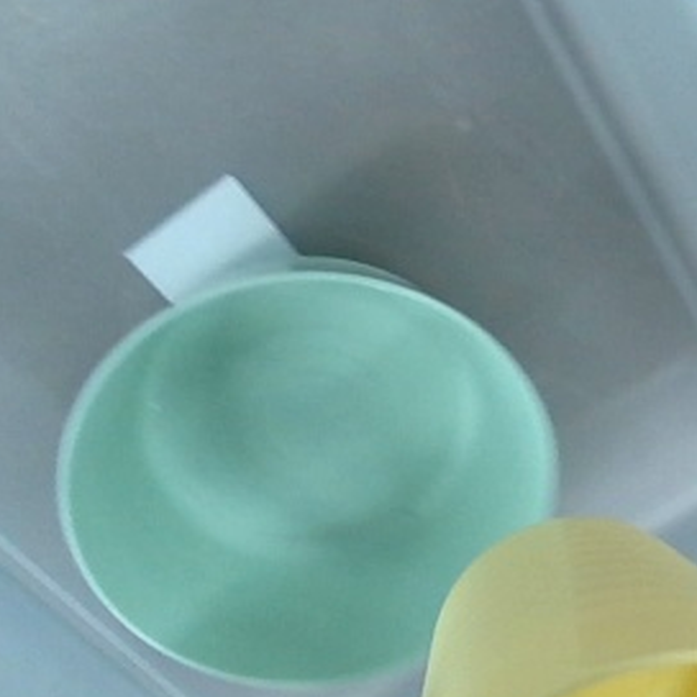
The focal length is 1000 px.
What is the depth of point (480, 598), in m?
0.181
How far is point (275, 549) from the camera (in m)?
0.307
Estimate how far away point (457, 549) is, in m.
0.305
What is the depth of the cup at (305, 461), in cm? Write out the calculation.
True size ≈ 12.4 cm
Opposite edges: (150, 639), (442, 305)
Apparent size = √((442 - 150)² + (639 - 305)²) = 444 px
Depth = focal length · true size / apparent size = 1000 · 12.4 / 444 = 27.9 cm
